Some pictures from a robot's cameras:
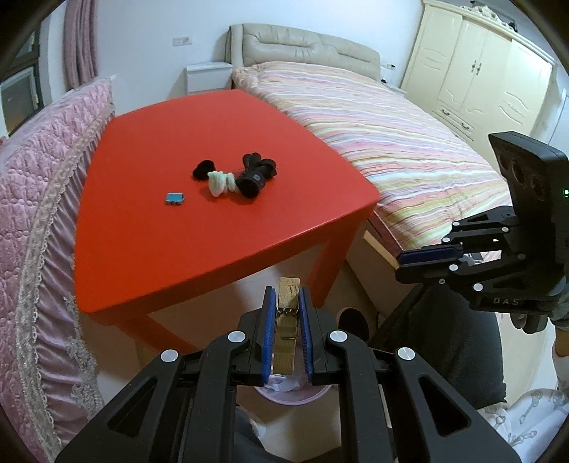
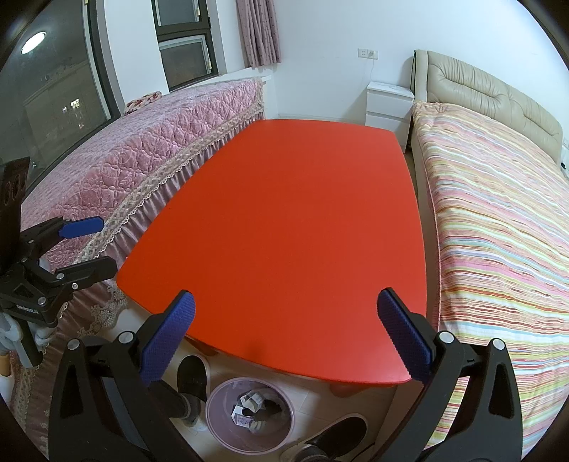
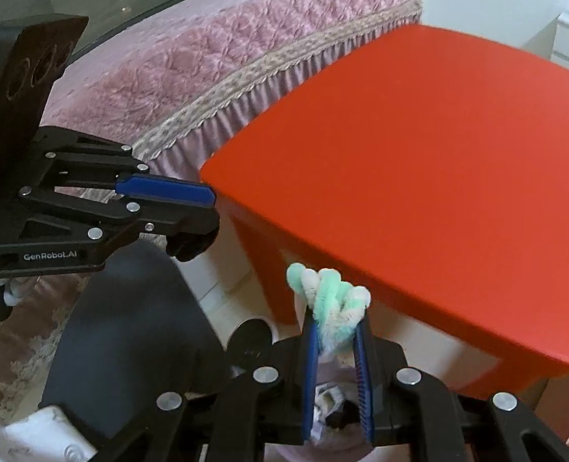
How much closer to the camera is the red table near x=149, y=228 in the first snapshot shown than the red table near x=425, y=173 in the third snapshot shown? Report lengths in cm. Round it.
7 cm
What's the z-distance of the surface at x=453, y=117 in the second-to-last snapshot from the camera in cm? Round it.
around 87 cm
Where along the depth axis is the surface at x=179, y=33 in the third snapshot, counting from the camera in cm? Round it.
around 39 cm
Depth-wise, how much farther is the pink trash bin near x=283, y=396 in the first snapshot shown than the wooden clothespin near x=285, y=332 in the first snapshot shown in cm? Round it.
around 35 cm
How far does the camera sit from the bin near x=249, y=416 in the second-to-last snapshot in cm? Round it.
around 46 cm
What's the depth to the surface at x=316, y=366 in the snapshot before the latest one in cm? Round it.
around 22 cm
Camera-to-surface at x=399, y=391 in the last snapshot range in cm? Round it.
around 7 cm
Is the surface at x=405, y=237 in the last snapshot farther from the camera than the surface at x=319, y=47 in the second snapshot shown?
no
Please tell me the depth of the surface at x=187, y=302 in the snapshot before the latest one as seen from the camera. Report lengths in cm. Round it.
around 10 cm
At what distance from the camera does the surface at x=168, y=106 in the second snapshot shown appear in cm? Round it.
around 56 cm
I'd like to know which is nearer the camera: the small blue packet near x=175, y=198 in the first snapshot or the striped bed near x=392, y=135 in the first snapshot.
the small blue packet
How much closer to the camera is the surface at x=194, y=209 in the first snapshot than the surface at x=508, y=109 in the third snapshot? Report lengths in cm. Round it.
9 cm
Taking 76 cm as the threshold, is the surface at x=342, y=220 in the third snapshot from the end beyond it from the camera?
no
